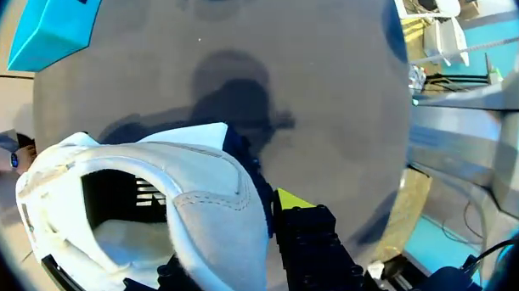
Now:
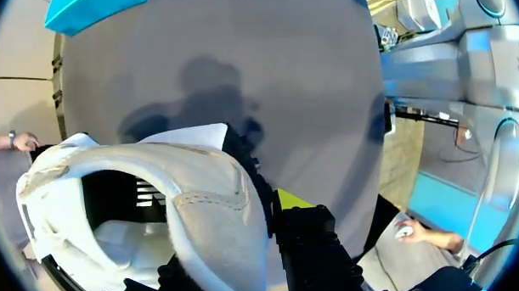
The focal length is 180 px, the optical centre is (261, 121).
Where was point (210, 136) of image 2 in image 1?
moved
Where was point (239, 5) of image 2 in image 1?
[193, 62]
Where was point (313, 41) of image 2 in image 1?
[313, 131]
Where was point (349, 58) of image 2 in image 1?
[366, 151]
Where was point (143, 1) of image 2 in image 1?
[86, 46]
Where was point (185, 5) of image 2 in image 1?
[123, 59]
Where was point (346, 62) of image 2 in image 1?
[359, 159]
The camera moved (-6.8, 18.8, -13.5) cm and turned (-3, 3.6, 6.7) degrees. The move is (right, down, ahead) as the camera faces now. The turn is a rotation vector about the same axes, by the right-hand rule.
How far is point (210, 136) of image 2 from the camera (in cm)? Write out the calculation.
Match in image 1: it moved, so can't triangulate
Depth by eye: about 11.5 cm
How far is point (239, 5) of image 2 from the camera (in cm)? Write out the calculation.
Match in image 1: (193, 62)
Lens distortion: too large to triangulate
Depth by eye: about 35.3 cm
